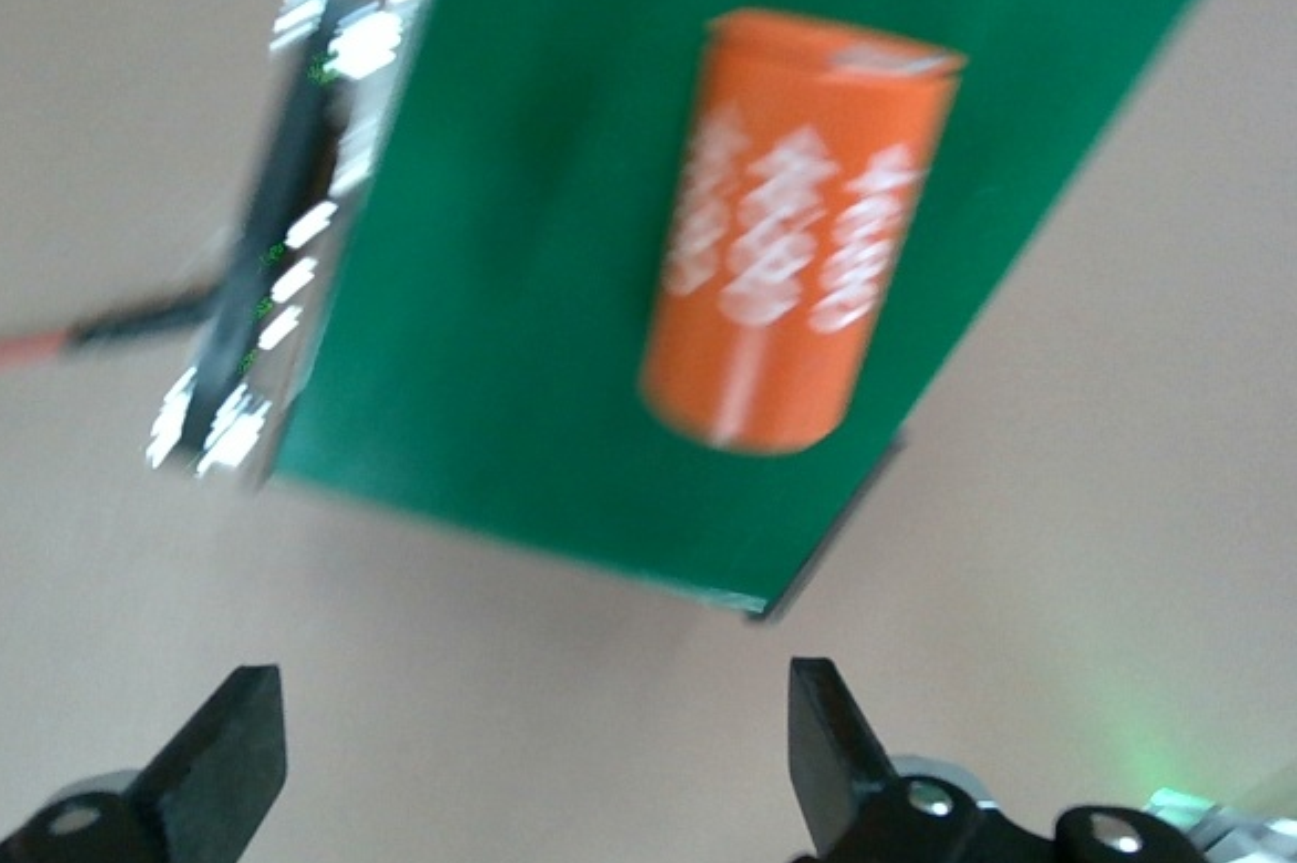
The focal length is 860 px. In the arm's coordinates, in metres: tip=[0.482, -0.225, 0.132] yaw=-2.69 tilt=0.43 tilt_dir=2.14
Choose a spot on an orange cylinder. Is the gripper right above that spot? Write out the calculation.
Orange cylinder: pixel (795, 260)
Spot straight below the gripper: (540, 463)
Offset right in the image ≈ 0.051 m
Offset up in the image ≈ 0.072 m
Image right, in the arm's axes = (cos(yaw), sin(yaw)) = (cos(-2.69), sin(-2.69)) = (-0.900, -0.436)
Image up, in the arm's axes = (-sin(yaw), cos(yaw)) = (0.436, -0.900)
Move = offset right · image right + offset up · image up = 0.051 · (-0.900, -0.436) + 0.072 · (0.436, -0.900) = (-0.015, -0.087) m
Goal = tip + move = (0.482, -0.225) + (-0.015, -0.087) = (0.467, -0.312) m
Length of the move = √((-0.015)² + (-0.087)²) = 0.088 m
Lined up (within 0.02 m)? 0.088 ≥ 0.02, so no
